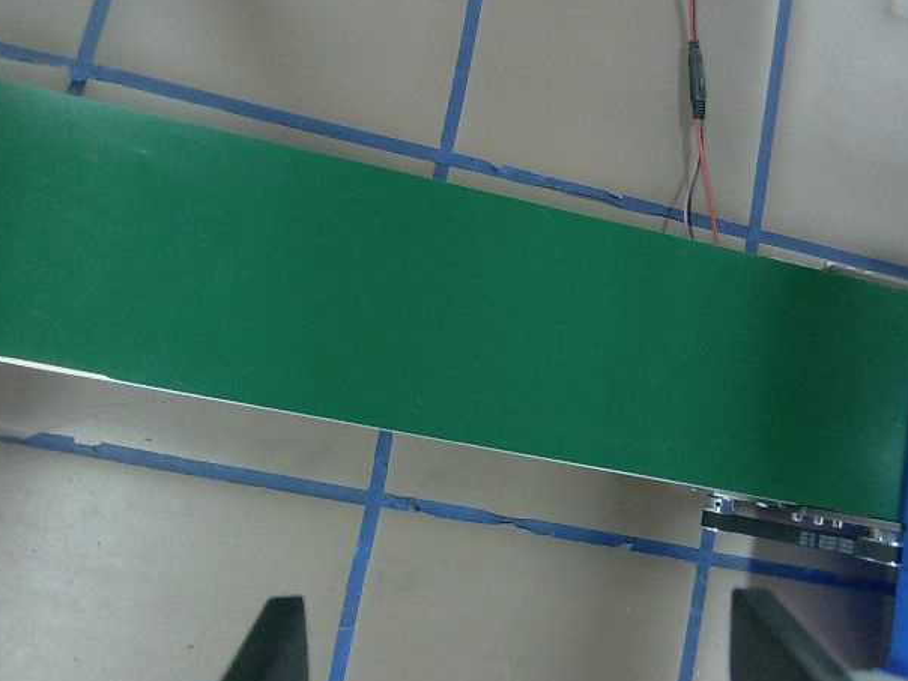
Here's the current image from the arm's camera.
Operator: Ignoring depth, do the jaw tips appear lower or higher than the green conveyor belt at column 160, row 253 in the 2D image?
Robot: lower
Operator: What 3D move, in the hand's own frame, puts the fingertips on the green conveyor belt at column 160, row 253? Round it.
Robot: 7 inches to the left; 3 inches up; 9 inches forward
